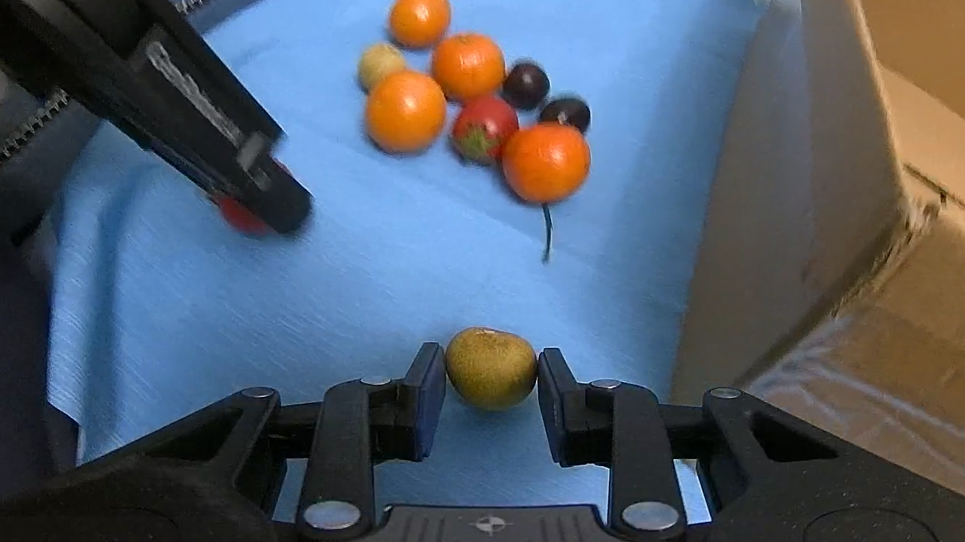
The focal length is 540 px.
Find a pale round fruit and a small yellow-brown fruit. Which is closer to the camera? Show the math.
Pale round fruit: at (379, 64), depth ≈ 27.3 cm
Small yellow-brown fruit: at (491, 369), depth ≈ 13.9 cm
Comparison: 13.9 < 27.3
Answer: small yellow-brown fruit
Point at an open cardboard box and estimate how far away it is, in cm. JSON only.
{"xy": [931, 153], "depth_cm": 27.8}
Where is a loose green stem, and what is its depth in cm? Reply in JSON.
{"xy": [548, 237], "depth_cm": 24.2}
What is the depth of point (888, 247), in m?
0.082
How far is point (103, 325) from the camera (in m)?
0.180
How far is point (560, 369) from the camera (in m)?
0.125
